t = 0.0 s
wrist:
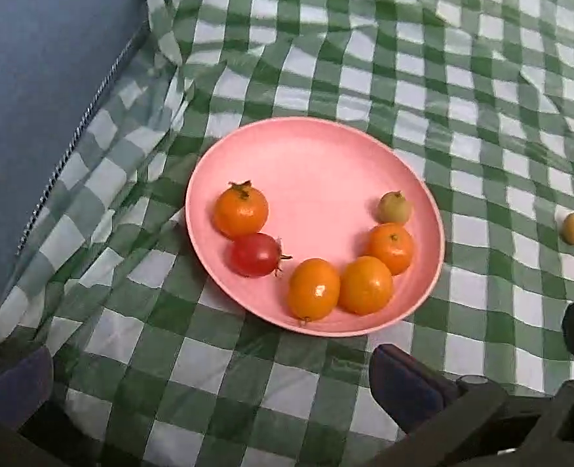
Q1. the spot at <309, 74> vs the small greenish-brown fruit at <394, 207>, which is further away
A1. The spot at <309, 74>.

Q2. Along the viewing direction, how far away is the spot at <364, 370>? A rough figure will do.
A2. 32cm.

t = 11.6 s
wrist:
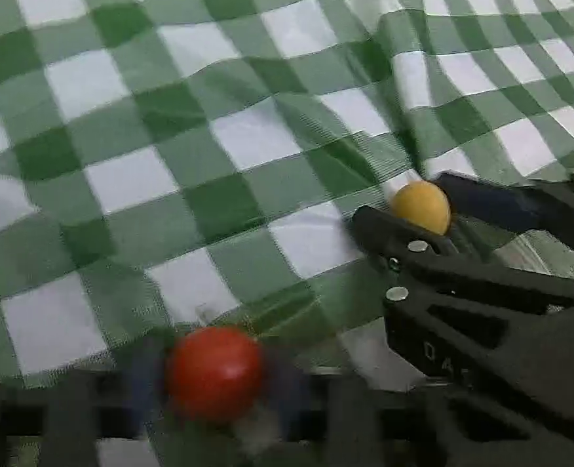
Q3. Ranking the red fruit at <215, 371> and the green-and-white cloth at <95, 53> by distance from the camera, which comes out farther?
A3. The green-and-white cloth.

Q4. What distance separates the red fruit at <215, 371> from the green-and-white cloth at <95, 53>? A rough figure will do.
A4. 17cm.

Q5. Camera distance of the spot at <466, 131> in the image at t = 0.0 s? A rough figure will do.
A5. 48cm.

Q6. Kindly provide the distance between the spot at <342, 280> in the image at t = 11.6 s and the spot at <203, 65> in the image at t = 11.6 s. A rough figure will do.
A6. 12cm.

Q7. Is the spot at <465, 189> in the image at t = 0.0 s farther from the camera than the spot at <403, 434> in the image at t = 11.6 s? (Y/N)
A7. Y.

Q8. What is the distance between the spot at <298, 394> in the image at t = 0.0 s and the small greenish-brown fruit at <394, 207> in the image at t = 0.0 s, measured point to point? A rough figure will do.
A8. 16cm.

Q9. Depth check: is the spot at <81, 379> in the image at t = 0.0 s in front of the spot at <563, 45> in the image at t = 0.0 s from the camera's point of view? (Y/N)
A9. Y.

